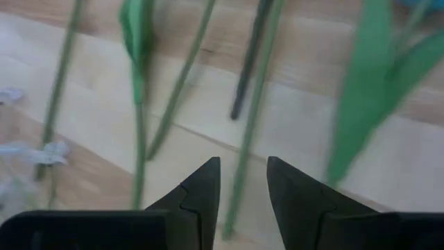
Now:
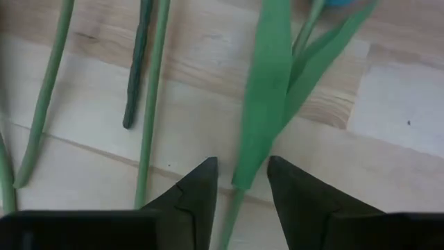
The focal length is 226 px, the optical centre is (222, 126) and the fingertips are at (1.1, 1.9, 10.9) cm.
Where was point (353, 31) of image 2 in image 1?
out of view
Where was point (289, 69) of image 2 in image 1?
[387, 65]
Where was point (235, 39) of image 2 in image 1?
[332, 47]
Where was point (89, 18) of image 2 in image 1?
[211, 38]
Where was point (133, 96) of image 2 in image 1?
[240, 94]
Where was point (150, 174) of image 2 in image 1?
[247, 159]
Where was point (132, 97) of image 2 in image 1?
[239, 95]
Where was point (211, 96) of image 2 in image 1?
[308, 95]
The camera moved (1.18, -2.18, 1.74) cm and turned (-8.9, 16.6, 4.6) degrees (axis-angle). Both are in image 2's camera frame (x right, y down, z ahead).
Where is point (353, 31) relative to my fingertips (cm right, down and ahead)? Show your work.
In image 1: out of view, so can't triangulate
Depth: about 9.3 cm
Right of the camera = (x - centre x) * depth / focal length = (353 - 222) * 9.3 / 226 = 5.4 cm
Down from the camera = (y - centre y) * depth / focal length = (31 - 126) * 9.3 / 226 = -3.9 cm
From the fingertips = (right, down, depth) - fingertips = (5.4, -3.9, 9.3) - (1.1, 1.9, 10.9) = (4.3, -5.8, -1.6) cm
Between the fingers? no
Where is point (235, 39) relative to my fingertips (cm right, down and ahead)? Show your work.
In image 1: (332, 47)
Lens distortion: small
Corrected for the turn = (332, 47) rotated by (8.9, -16.6, -4.6) degrees = (256, 8)
Disparity in y = 8 - 39 = -31 px
Pixels from centre = 8 - 126 = -118 px
Depth = (focal length * move down - pixels from centre * move ahead) / disparity = (226 * (-2.18) - (-118) * 1.74) / (-31) = (-492.68 - (-205.32)) / (-31) = -287.36 / (-31) = 9.3 cm
Right of the camera = (x - centre x) * depth / focal length = (235 - 222) * 9.3 / 226 = 0.5 cm
Down from the camera = (y - centre y) * depth / focal length = (39 - 126) * 9.3 / 226 = -3.6 cm
From the fingertips = (right, down, depth) - fingertips = (0.5, -3.6, 9.3) - (1.1, 1.9, 10.9) = (-0.6, -5.5, -1.6) cm
Between the fingers? no
